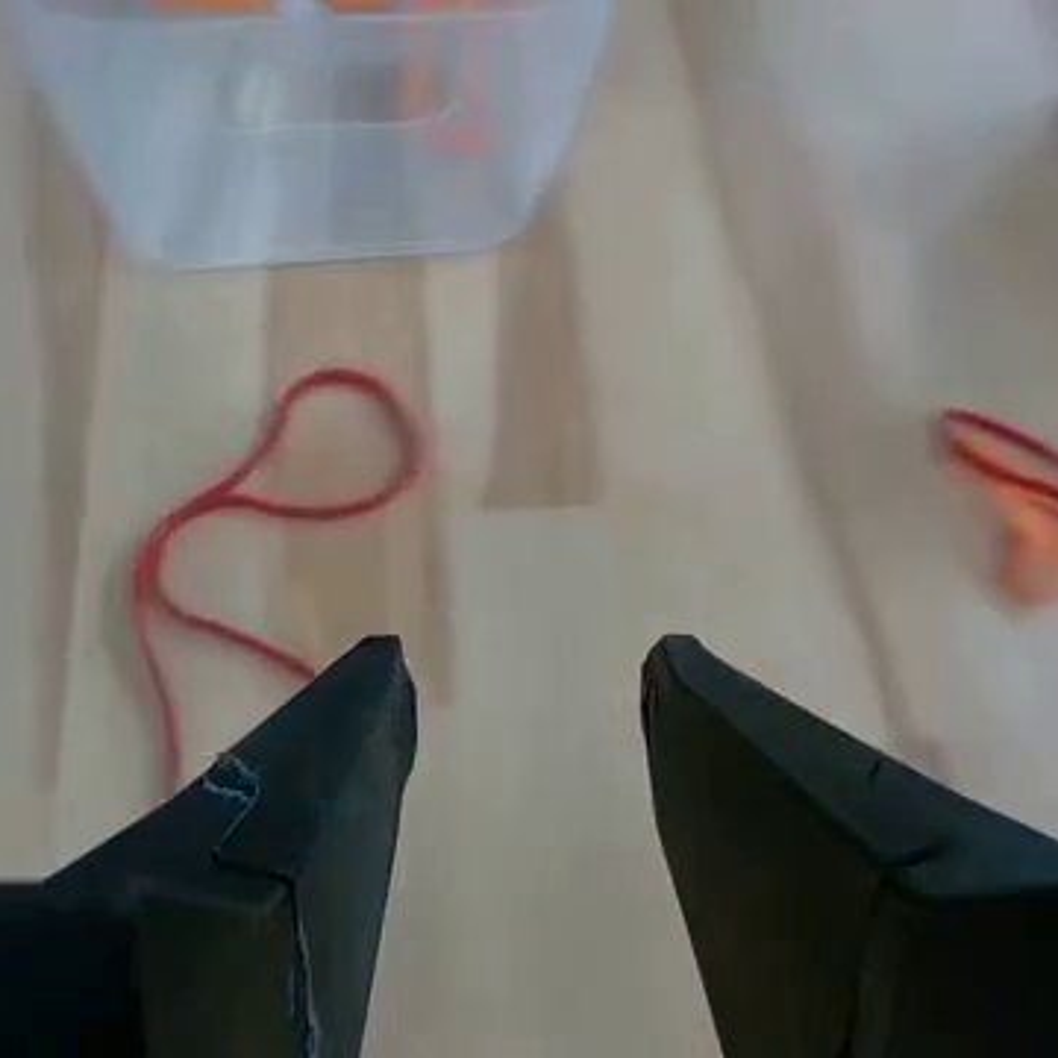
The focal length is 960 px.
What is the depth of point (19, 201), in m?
0.27
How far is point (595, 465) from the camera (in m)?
0.25
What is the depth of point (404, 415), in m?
0.25
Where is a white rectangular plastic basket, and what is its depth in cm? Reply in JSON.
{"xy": [295, 133], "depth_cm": 22.9}
